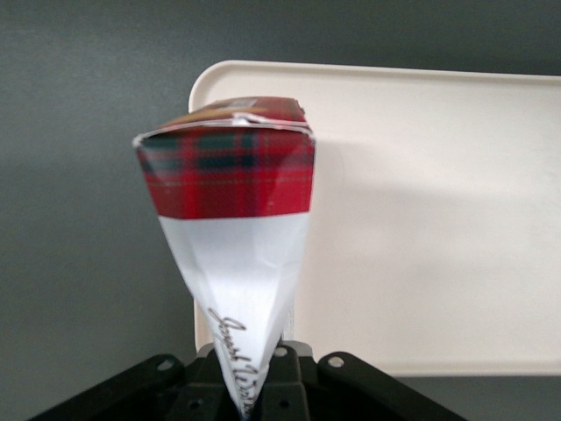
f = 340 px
Looking at this photo, what's the depth of the red cookie box seen at <235, 228>? A rough figure will do.
About 9 centimetres
What's the z-distance of the spot at pixel <269, 24> from the camera? A rough figure will do.
About 26 centimetres
Which of the spot at pixel <396, 43> and the spot at pixel <379, 339> is the camera farther from?
The spot at pixel <379, 339>
Is the separation between the spot at pixel <135, 274> and the camera under 10 centimetres? Reply YES or NO.
NO
How far does the camera sit from the spot at pixel <400, 113>? A rough figure will do.
About 27 centimetres
Pick the farther one: the spot at pixel <252, 168> or the spot at pixel <341, 165>.
The spot at pixel <341, 165>
